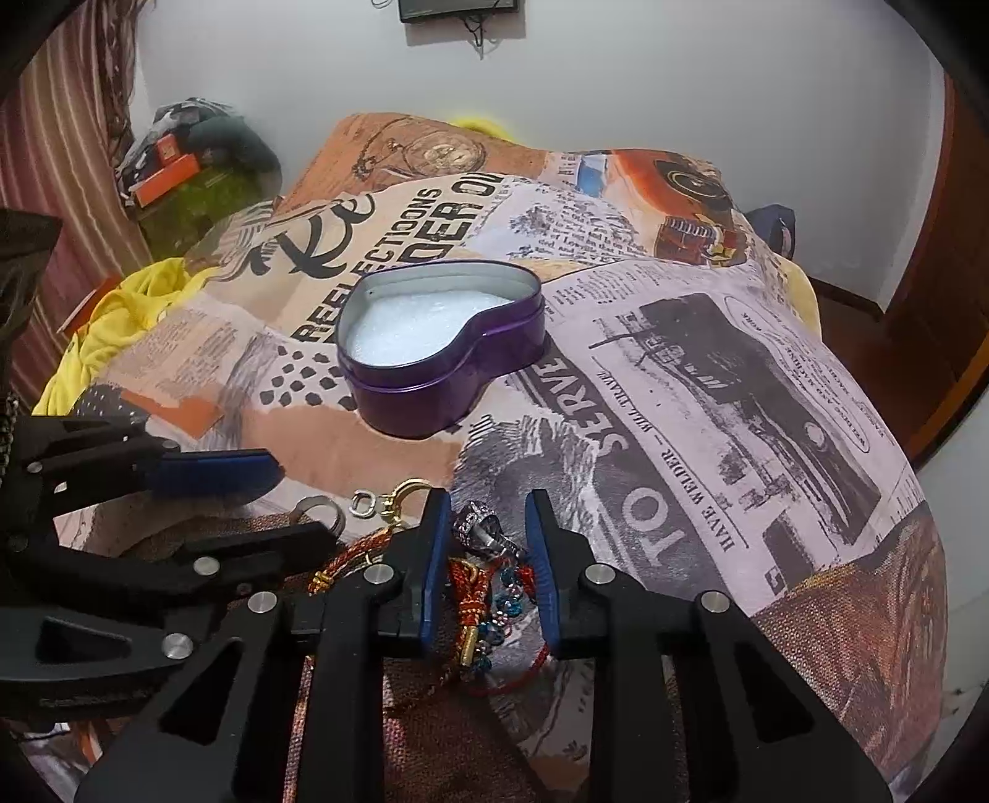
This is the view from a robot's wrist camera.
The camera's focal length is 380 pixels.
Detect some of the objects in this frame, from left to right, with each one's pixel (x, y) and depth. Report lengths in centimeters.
1. gold ring: [390, 509]; 13.3 cm
2. purple heart-shaped tin: [424, 396]; 14.2 cm
3. yellow cloth: [488, 127]; 109.9 cm

